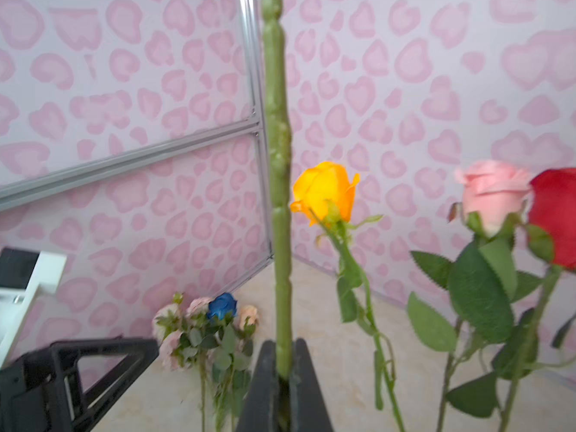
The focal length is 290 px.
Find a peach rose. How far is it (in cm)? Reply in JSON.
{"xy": [497, 182], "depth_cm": 21.5}
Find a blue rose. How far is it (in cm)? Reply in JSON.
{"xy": [224, 304], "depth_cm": 62.2}
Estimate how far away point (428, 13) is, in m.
0.50
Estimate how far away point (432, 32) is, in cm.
50.6
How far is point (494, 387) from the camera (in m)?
0.20
